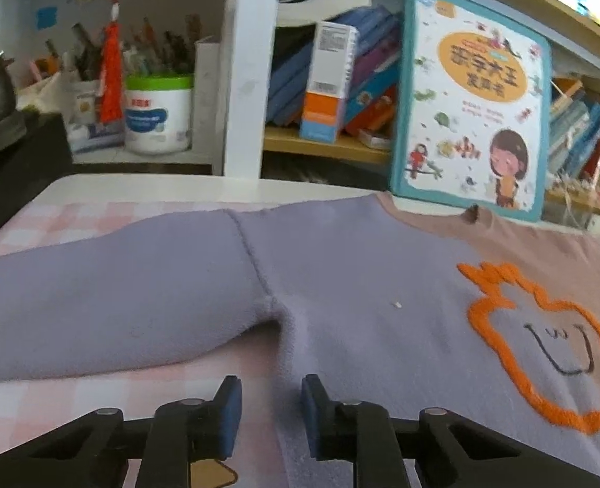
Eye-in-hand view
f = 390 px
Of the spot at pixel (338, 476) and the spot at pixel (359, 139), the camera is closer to the spot at pixel (338, 476).
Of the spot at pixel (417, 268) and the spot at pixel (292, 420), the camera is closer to the spot at pixel (292, 420).
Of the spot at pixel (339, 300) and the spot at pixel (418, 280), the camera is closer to the spot at pixel (339, 300).
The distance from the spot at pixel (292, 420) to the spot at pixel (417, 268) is 16.8 cm.
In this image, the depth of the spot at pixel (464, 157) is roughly 45.8 cm.
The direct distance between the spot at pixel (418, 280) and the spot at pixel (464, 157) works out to 26.7 cm.
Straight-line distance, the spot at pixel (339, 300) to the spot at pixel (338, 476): 11.7 cm.
